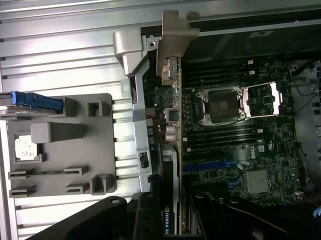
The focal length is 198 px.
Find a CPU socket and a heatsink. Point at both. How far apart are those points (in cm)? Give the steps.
CPU socket: pixel (220, 105), depth ≈ 39.5 cm
Heatsink: pixel (256, 180), depth ≈ 38.8 cm
Gap in the image plane ≈ 16.4 cm
Depth gap = 39.5 − 38.8 = 0.7 cm
Distance = √(gap in the image plane² + depth gap²) = √(16.4² + 0.7²) = 16.4 cm
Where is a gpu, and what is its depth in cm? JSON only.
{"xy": [169, 165], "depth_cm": 14.1}
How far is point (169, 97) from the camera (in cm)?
39.6
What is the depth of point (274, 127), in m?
0.397
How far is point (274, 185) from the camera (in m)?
0.394
